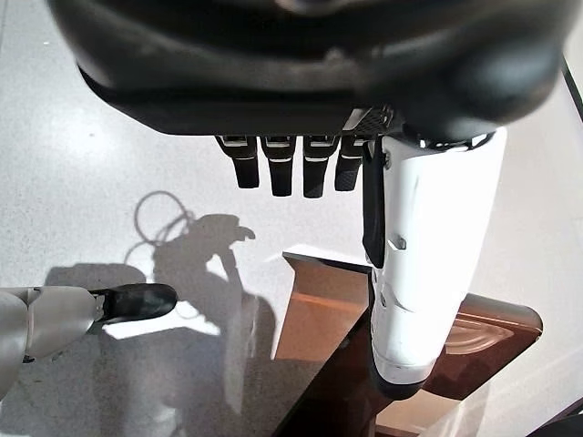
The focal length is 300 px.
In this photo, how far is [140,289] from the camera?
482mm

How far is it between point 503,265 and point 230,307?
0.756m

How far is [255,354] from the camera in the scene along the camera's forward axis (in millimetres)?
549

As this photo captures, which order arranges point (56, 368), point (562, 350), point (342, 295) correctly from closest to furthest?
point (56, 368)
point (342, 295)
point (562, 350)

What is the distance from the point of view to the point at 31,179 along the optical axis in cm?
49.2

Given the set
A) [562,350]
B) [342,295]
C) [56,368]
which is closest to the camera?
[56,368]

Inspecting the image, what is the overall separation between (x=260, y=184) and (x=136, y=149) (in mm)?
245

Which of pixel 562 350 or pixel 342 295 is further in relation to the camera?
pixel 562 350

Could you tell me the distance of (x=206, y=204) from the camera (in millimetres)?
581

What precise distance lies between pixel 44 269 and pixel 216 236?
0.887 feet

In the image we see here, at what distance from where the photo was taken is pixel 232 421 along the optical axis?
0.512 metres

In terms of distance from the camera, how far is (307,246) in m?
0.636

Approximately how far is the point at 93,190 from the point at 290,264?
1.260 ft

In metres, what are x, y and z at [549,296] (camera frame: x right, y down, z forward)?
(0.736, 0.239, 0.861)

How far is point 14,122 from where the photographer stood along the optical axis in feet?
1.648

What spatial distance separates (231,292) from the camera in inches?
22.07

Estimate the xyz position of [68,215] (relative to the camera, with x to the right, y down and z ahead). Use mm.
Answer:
(-389, 0, 498)

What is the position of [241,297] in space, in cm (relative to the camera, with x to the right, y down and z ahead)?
(-11.0, 15.8, 56.5)

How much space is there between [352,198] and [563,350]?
76.0 cm

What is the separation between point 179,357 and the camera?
19.98 inches

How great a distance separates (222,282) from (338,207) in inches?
12.02

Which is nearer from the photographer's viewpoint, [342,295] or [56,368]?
[56,368]

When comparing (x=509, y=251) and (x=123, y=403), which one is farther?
(x=509, y=251)
